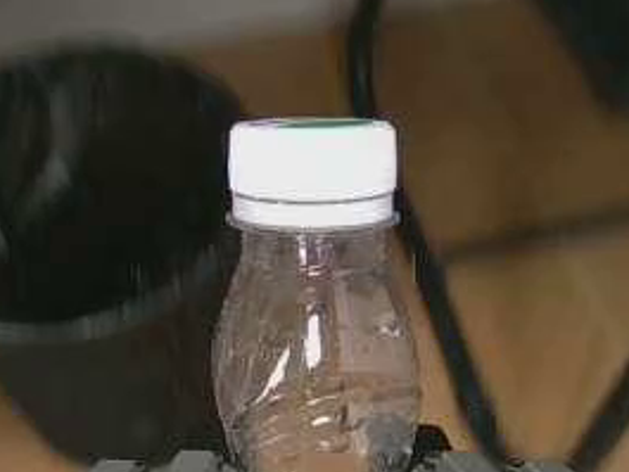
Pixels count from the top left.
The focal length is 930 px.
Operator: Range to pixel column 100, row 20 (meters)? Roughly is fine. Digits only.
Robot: 1.03
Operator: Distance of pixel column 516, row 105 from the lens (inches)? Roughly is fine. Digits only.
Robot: 41
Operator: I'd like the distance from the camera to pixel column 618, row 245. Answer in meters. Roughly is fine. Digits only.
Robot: 0.93
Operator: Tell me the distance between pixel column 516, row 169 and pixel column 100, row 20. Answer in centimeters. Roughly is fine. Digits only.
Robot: 48
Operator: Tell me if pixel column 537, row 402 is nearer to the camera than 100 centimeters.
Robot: Yes.
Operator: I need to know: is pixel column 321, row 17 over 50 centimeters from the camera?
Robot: Yes.
